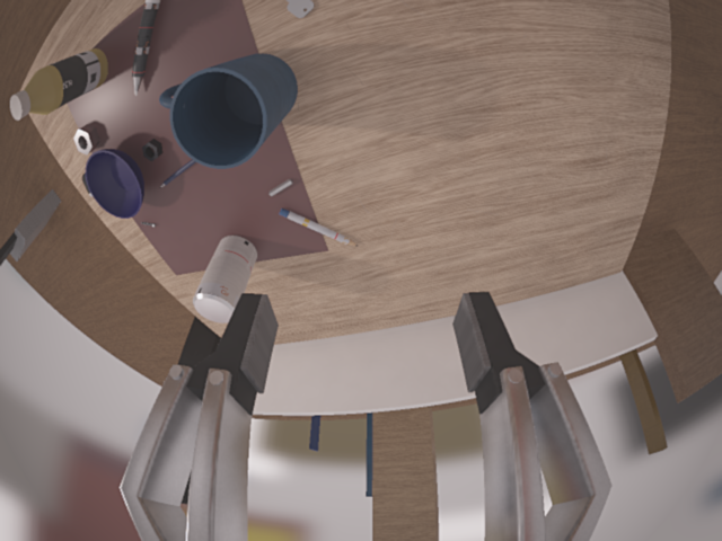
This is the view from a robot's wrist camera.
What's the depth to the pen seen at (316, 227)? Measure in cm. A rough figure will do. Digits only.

39

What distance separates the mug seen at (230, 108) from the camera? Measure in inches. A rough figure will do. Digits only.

10

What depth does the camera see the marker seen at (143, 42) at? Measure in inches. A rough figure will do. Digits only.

7

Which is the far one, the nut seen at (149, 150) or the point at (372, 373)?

point at (372, 373)

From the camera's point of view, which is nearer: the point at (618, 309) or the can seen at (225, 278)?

can seen at (225, 278)

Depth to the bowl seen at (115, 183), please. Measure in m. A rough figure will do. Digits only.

0.32

